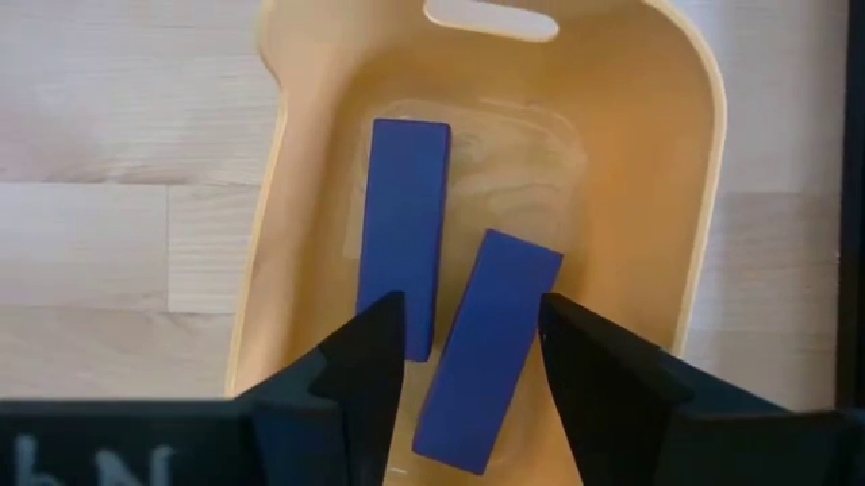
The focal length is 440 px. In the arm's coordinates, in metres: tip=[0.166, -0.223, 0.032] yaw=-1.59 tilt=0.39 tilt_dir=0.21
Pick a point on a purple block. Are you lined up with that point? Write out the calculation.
Purple block: at (483, 343)
Where the gripper would land: (472, 300)
Offset right in the image ~ 0.003 m
Offset up in the image ~ -0.014 m
Image right, in the arm's axes = (cos(yaw), sin(yaw)) = (cos(-1.59), sin(-1.59)) = (-0.019, -1.000)
Image up, in the arm's axes = (-sin(yaw), cos(yaw)) = (1.000, -0.019)
Move = offset right * image right + offset up * image up = 0.003 * (-0.019, -1.000) + (-0.014) * (1.000, -0.019) = (-0.014, -0.003) m
Target = tip + move = (0.166, -0.223) + (-0.014, -0.003) = (0.152, -0.226) m
Distance to move = sqrt((-0.014)**2 + (-0.003)**2) = 0.014 m
Lined up (within 0.02 m)? 0.014 < 0.02, so yes
